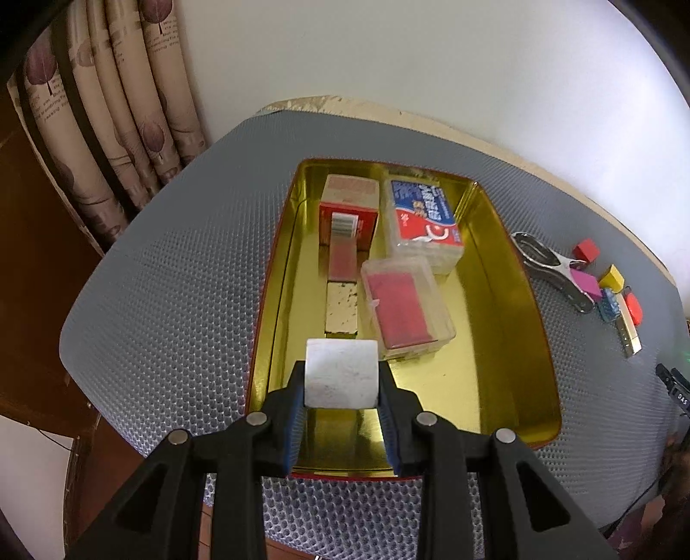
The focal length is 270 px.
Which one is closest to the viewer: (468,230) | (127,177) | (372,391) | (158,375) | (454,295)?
(372,391)

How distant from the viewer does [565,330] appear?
0.610 ft

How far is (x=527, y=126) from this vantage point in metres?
0.317

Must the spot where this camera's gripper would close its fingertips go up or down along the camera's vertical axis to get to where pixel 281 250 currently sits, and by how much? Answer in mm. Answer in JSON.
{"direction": "up", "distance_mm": 65}

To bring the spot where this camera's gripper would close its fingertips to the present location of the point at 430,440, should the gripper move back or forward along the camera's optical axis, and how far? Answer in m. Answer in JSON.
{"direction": "back", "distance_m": 0.064}

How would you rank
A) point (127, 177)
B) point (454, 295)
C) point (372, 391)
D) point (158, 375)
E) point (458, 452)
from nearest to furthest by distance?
point (458, 452)
point (372, 391)
point (158, 375)
point (454, 295)
point (127, 177)

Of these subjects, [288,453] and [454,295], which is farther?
[454,295]

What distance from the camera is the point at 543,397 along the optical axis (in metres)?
0.118

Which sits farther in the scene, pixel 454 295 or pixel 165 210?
pixel 165 210

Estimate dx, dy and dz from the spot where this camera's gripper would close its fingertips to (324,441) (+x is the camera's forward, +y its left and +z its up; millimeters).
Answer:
(8, 9, -50)

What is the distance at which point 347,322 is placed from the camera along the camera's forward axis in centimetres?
15.9

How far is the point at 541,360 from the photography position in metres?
0.126

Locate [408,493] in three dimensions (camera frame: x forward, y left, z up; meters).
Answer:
(0.124, -0.041, -0.119)

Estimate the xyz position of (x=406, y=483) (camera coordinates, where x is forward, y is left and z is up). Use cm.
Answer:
(12.8, -4.0, -11.4)

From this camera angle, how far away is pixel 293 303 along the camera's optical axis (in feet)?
0.604

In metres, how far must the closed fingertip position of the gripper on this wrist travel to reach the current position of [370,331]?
0.044

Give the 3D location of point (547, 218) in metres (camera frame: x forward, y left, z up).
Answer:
(0.276, -0.290, 0.111)

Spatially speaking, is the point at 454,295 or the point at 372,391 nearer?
the point at 372,391

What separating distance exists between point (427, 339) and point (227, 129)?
678 millimetres

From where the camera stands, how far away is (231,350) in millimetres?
169

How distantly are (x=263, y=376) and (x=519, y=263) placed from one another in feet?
0.600

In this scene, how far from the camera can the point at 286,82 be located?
40.0cm

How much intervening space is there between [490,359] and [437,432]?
131 mm

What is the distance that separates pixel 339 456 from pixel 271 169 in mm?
297

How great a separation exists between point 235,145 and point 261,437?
383 mm

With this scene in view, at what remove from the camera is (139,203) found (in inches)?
18.26

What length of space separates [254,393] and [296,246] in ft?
0.404
